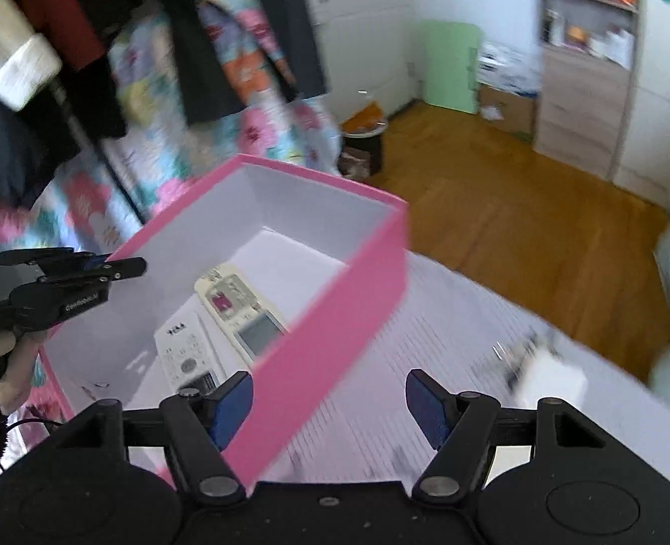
the striped bedding at (433, 347) depth beyond the pink box at (348, 297) = 5 cm.
the spot at pixel (367, 390) depth beyond the spot at pixel (599, 449) = 25 cm.
the spot at pixel (395, 55) depth beyond the white remote at (182, 353) = 165 cm.
